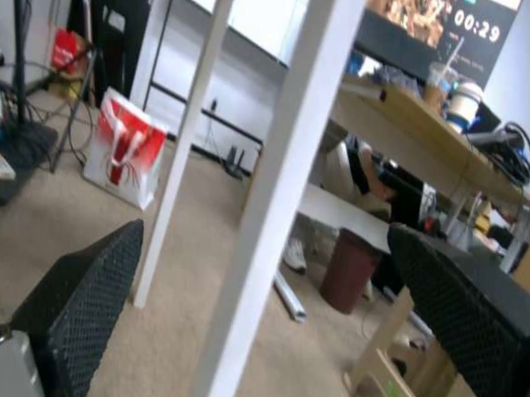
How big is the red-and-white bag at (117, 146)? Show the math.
Physical span ≈ 30.2 cm
Opposite edges: (92, 140), (161, 158)
Span in the image = √((161 - 92)² + (158 - 140)²) = 71 px
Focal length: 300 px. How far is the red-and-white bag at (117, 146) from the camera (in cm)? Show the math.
Distance from the camera = focal length · physical span / span in the image = 300 · 30.2 / 71 = 127.6 cm
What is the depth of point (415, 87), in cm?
118.0
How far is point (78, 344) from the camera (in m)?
0.079
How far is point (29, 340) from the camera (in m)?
0.067
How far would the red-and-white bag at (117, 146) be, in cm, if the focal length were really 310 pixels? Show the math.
Distance from the camera = focal length · physical span / span in the image = 310 · 30.2 / 71 = 131.9 cm
